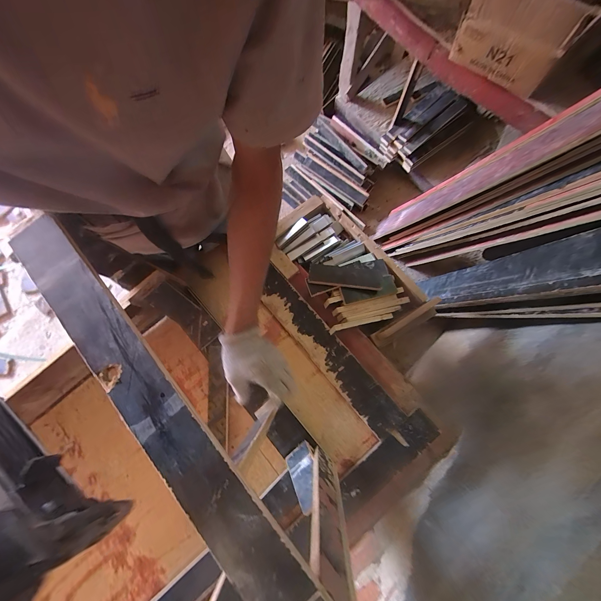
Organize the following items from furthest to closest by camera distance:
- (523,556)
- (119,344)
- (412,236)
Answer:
1. (412,236)
2. (523,556)
3. (119,344)

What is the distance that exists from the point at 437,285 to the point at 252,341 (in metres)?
0.880

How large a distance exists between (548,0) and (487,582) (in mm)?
1186

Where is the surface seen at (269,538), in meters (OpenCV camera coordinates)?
(-0.030, 0.229, 0.259)

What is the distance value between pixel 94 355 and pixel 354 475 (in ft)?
1.925

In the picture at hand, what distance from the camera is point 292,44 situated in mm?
210

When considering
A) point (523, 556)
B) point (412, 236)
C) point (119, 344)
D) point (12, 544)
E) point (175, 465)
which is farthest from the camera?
point (412, 236)

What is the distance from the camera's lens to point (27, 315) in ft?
4.767

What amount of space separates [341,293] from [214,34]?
1.744ft

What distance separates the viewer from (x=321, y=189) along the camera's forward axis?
53.66 inches

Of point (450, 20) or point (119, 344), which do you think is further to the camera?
point (450, 20)

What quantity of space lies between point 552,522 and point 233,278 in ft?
1.764

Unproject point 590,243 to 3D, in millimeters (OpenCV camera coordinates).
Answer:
(551, -108, 512)

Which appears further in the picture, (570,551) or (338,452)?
(338,452)

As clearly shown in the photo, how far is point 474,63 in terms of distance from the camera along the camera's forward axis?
77.3cm

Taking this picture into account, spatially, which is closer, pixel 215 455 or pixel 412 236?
pixel 215 455

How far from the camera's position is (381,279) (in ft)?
2.188

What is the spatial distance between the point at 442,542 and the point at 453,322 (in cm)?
86.2

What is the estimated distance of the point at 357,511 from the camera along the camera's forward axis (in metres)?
0.592

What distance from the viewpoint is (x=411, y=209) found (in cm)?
109.3

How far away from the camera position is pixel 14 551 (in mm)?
158

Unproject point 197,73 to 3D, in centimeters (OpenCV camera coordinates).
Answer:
(-7.1, -15.6, 18.6)

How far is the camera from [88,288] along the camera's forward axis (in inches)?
12.63
